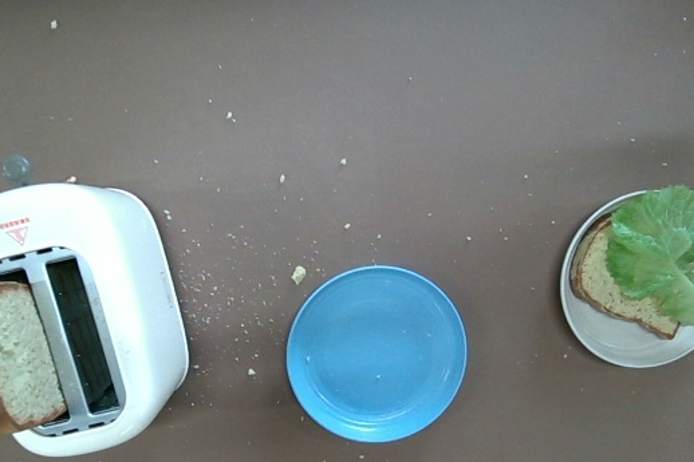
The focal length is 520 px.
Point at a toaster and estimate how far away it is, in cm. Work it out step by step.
Position in the image: (85, 245)
Edge pixels: (34, 185), (120, 443)
Span in the image = √((120 - 34)² + (443 - 185)²) = 272 px
Physical span ≈ 21.5 cm
Depth = focal length · physical span / span in the image = 520 · 21.5 / 272 = 41.1 cm
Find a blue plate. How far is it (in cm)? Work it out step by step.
Position in the image: (375, 352)
Edge pixels: (287, 354), (466, 354)
Span in the image = 466 - 287 = 179 px
Physical span ≈ 19.8 cm
Depth = focal length · physical span / span in the image = 520 · 19.8 / 179 = 57.5 cm
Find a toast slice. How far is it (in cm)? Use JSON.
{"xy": [4, 360], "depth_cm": 35.0}
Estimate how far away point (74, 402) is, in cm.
42.1
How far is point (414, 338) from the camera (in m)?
0.58
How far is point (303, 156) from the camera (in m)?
0.56
